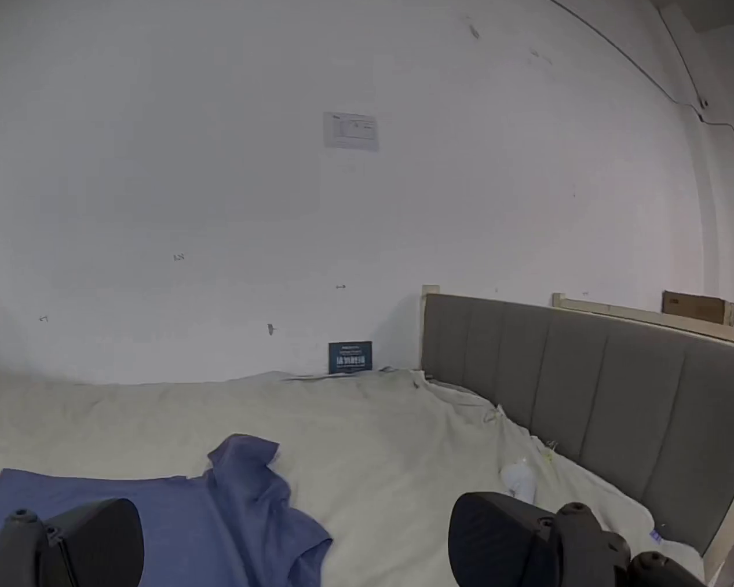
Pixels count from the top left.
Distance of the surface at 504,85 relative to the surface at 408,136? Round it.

Around 75 cm

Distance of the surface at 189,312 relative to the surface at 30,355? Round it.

Around 79 cm

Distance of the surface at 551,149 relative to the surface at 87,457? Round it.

Around 228 cm

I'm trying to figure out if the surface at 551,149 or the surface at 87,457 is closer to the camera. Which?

The surface at 87,457

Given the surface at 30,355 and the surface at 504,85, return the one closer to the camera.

The surface at 30,355

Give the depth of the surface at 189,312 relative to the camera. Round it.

Around 108 cm

